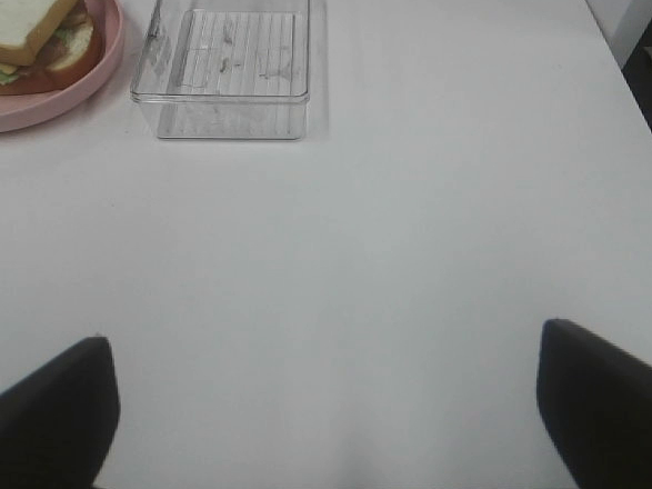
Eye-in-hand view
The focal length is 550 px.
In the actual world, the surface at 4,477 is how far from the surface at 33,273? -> Just about 33.0 cm.
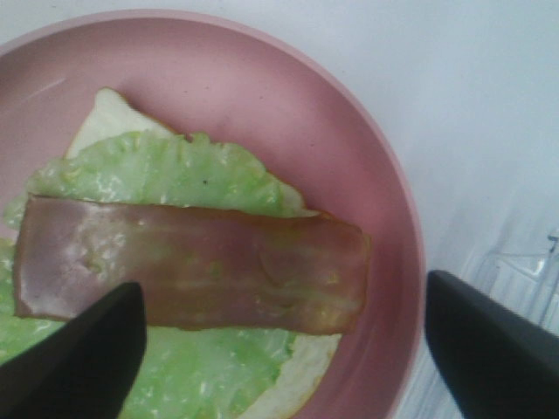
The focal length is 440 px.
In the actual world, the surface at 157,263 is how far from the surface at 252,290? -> Just about 3.5 cm.
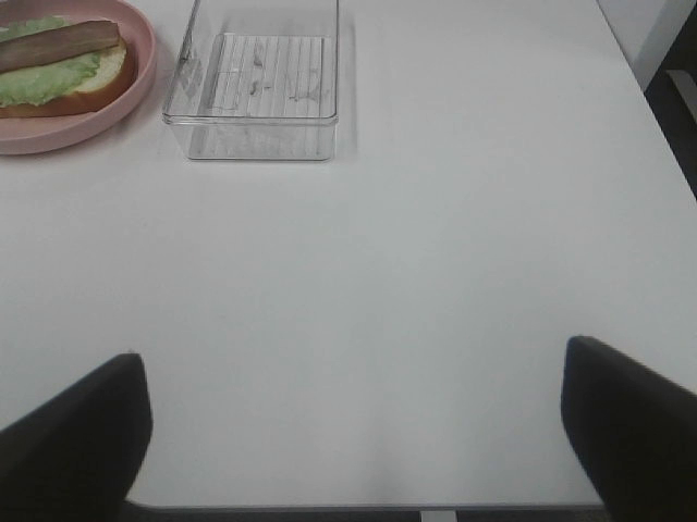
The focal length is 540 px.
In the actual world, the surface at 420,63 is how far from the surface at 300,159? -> Just about 16.8 cm.
